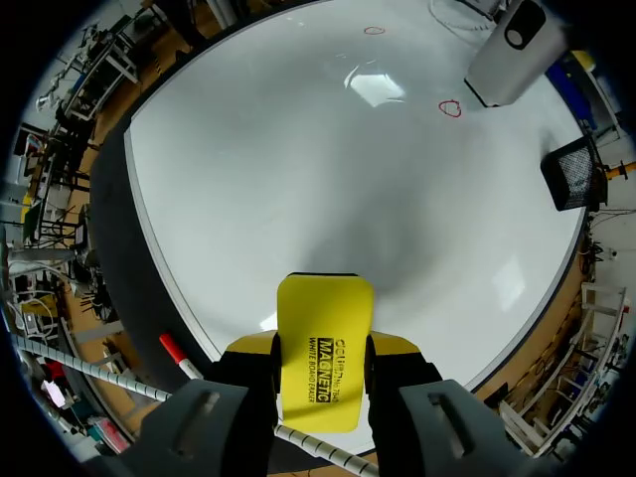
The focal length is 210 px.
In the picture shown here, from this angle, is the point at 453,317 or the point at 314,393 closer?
the point at 314,393

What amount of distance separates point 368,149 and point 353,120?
3.3cm

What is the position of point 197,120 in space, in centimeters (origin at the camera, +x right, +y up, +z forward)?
(-14.2, 13.8, 17.5)

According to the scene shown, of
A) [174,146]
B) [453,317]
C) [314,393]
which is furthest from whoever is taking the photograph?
[174,146]

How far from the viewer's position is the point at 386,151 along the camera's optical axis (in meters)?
0.161

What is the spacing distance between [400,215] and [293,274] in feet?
0.331

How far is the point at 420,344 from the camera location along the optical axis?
15.5 centimetres

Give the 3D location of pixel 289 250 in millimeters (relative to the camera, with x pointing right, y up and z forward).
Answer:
(-26, -6, 164)

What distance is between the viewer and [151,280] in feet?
0.579

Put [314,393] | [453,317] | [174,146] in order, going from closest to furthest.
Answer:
[314,393] → [453,317] → [174,146]

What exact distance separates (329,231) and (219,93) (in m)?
0.207

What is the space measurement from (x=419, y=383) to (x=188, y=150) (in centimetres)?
26.0

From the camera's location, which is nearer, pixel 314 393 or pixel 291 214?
pixel 314 393

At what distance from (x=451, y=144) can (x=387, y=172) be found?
0.260 ft

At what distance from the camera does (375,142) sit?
0.531 ft

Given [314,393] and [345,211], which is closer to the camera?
[314,393]

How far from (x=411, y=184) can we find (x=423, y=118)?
7.5cm

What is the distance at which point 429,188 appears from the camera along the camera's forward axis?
158mm

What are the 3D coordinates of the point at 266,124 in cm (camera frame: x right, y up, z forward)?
(-5.3, 11.1, 16.9)

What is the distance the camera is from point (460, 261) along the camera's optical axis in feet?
0.507

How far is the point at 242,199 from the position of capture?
168mm

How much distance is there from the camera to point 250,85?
17.2cm

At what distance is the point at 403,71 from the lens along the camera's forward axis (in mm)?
162
